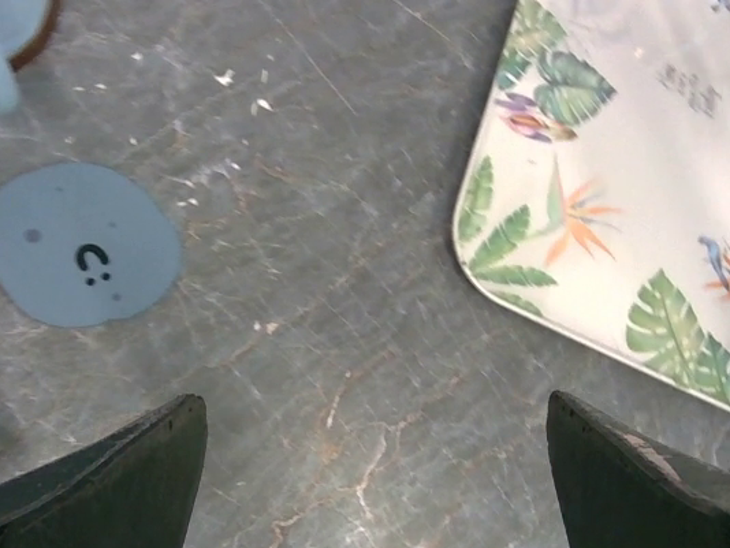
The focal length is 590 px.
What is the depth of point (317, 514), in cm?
31.3
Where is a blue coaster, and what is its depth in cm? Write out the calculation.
Location: (84, 249)
Edges: (62, 164), (102, 323)
Apparent size = √((102 − 62)² + (323 − 164)²) = 164 px
Actual size ≈ 8.2 cm
Distance from the camera = focal length × actual size / apparent size = 590 × 8.2 / 164 = 29.5 cm
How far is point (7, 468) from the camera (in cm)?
26.7
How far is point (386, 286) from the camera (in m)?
0.346
